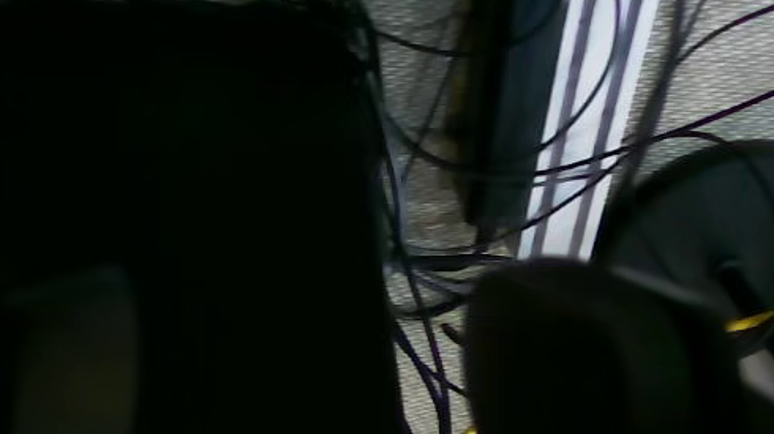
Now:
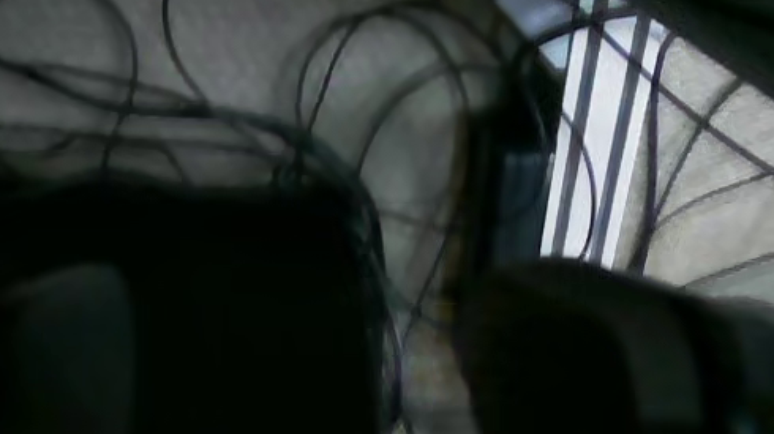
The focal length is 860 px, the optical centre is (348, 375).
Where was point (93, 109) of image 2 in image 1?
out of view
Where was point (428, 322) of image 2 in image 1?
[430, 163]
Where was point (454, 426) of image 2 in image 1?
[457, 280]
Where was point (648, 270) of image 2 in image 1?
[667, 112]
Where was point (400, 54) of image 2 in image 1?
out of view
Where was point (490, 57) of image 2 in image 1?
out of view
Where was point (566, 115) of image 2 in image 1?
out of view
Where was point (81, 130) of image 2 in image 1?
out of view
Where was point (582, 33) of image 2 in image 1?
out of view
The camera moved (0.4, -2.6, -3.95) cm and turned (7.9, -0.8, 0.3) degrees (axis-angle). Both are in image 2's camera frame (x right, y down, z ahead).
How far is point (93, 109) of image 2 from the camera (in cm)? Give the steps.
In image 1: out of view, so can't triangulate
Depth by eye: about 61.9 cm
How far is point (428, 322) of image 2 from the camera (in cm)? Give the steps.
In image 1: (430, 163)
Lens distortion: small
Corrected for the turn = (430, 163) rotated by (-7.9, 0.8, -0.3) degrees = (439, 285)
Shift in y = 285 - 322 = -37 px
Pixels from centre = 285 - 375 = -90 px
Depth = (focal length * move down - pixels from centre * move ahead) / shift = (860 * (-2.6) - (-90) * (-3.95)) / (-37) = (-2236 - 355.5) / (-37) = -2591.5 / (-37) = 70.0 cm
